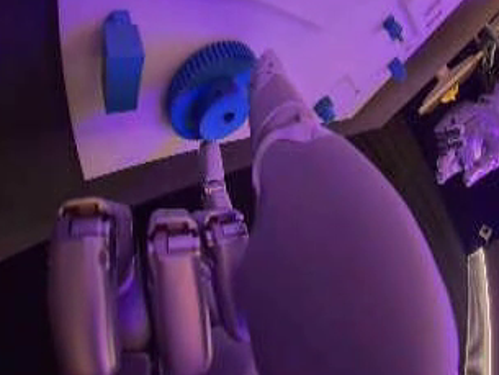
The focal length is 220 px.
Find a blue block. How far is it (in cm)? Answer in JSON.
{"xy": [123, 63], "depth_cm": 5.3}
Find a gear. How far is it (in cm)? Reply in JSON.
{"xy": [211, 90], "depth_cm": 10.5}
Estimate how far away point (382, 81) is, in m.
0.299
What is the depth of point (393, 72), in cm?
25.5
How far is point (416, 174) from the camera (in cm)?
174.2
